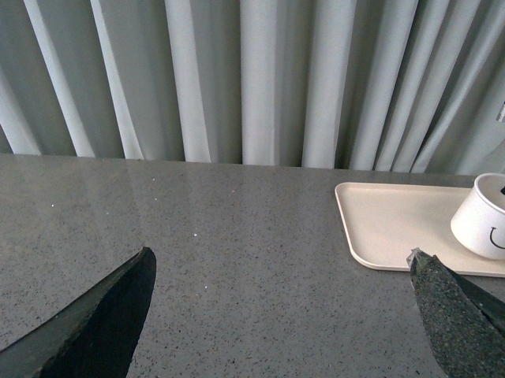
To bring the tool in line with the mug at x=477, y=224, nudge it right.
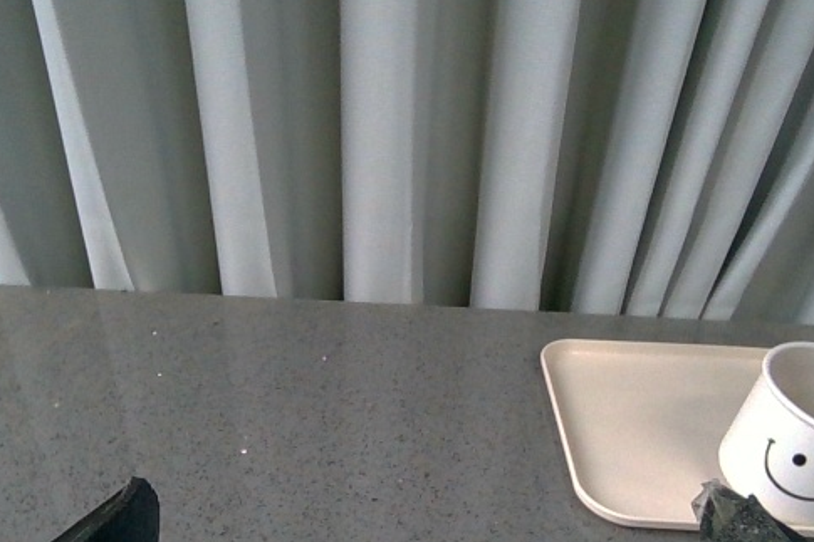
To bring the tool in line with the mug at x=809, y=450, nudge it right.
